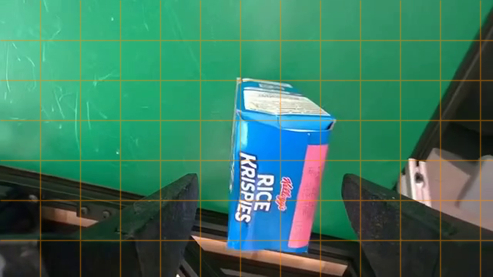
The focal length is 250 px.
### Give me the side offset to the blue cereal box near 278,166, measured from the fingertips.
0.002 m to the right

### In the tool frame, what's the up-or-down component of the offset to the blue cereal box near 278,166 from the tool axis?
0.012 m up

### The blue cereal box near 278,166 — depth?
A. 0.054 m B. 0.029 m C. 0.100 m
C

